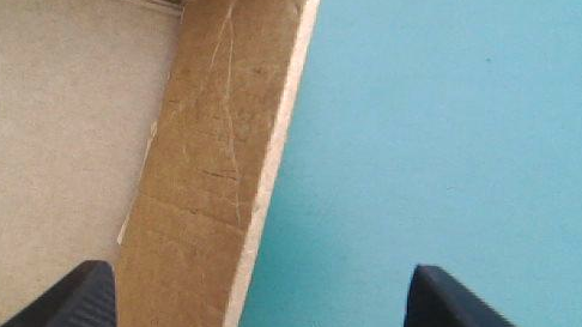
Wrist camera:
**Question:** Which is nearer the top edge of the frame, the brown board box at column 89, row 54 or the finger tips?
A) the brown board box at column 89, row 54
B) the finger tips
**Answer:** A

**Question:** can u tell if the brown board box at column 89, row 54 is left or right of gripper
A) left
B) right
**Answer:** A

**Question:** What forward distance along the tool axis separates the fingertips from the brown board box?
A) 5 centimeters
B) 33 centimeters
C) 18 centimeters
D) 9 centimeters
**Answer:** C

